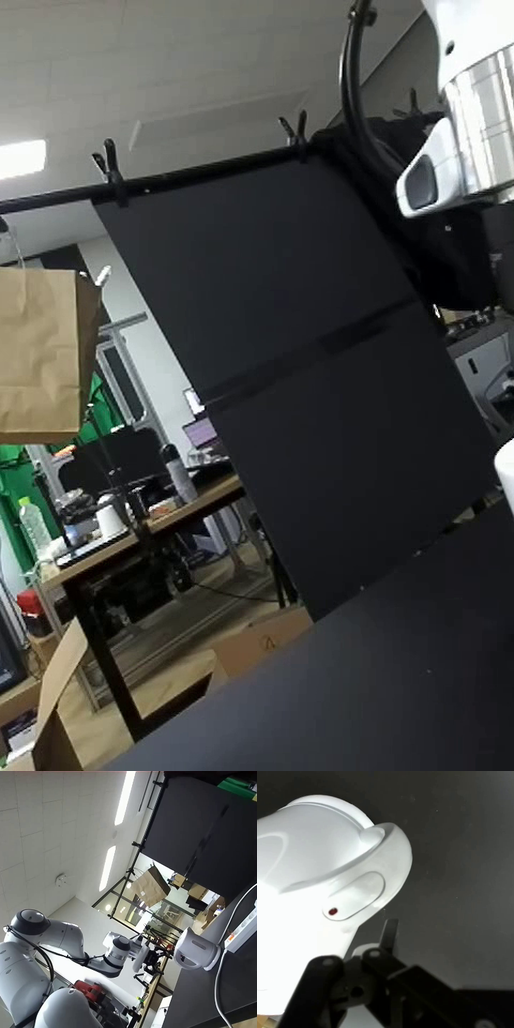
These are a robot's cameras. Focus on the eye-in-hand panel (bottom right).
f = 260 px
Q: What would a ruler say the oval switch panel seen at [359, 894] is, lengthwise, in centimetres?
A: 4.0 centimetres.
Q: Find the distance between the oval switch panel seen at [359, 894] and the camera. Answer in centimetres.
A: Around 15.3 centimetres.
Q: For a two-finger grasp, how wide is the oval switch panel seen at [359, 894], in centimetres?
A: Probably around 1.7 centimetres.
